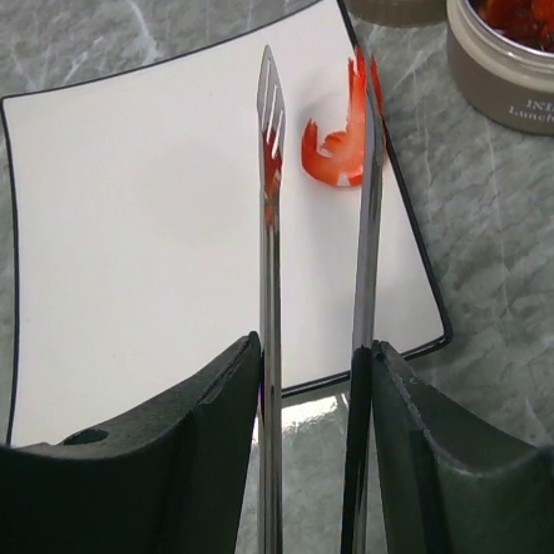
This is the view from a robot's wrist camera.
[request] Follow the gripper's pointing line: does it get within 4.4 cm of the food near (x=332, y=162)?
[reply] yes
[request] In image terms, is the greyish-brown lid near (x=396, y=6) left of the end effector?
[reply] no
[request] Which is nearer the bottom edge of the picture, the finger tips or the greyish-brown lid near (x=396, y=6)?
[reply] the finger tips
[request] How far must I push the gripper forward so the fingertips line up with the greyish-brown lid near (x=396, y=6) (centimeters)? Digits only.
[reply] 23.0
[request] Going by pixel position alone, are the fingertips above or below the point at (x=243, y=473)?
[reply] above
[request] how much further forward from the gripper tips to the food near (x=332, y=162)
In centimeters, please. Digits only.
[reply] 13.2
